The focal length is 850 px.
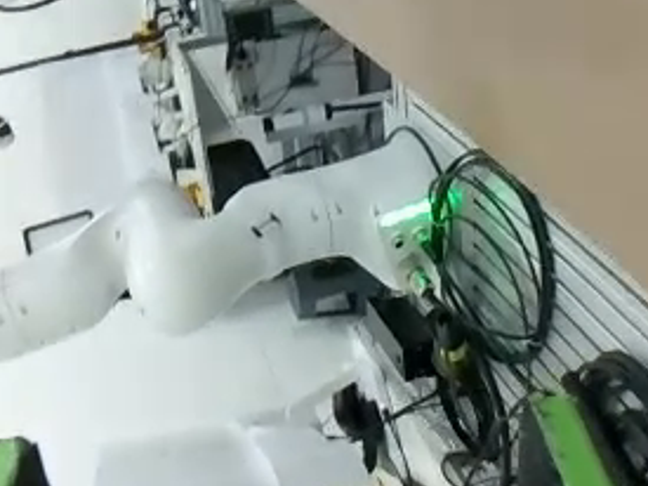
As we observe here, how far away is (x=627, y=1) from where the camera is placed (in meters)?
0.371

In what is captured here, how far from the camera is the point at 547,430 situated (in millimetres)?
126

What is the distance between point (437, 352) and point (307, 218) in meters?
0.248

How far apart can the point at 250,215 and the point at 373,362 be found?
0.423 m

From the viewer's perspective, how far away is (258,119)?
2920 mm

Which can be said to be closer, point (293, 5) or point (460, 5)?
point (460, 5)

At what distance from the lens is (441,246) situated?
1.002 metres

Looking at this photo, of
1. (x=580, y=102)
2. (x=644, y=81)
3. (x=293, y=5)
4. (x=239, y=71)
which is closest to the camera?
(x=644, y=81)

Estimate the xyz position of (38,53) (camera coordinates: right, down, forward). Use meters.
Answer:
(-1.082, -0.714, 3.060)

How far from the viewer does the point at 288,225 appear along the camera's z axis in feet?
3.222

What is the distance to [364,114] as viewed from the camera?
10.316 feet

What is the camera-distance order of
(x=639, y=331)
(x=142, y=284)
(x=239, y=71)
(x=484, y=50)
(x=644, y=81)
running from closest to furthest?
1. (x=644, y=81)
2. (x=484, y=50)
3. (x=639, y=331)
4. (x=142, y=284)
5. (x=239, y=71)

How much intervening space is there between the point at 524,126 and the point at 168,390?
339.0 centimetres

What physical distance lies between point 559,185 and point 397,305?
775mm

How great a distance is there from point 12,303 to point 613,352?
26.56 inches

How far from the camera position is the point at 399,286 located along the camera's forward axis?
1.069 metres

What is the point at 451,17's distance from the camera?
0.565 m

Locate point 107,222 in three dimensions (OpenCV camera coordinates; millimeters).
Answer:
(-261, -23, 1006)

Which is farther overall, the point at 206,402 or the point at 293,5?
the point at 206,402

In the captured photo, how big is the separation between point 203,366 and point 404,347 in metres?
2.762

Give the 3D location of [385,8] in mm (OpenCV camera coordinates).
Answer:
(50, -189, 672)

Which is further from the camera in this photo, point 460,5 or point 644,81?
point 460,5

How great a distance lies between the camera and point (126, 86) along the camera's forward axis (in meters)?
2.738
